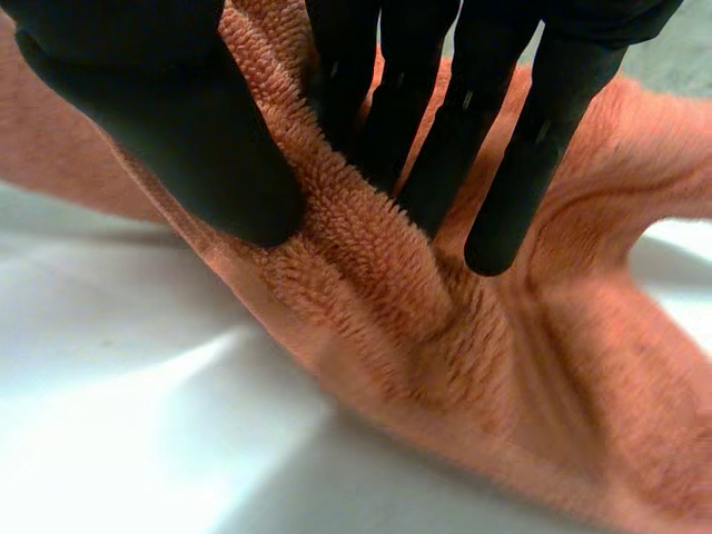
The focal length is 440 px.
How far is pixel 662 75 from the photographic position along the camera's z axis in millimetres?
479
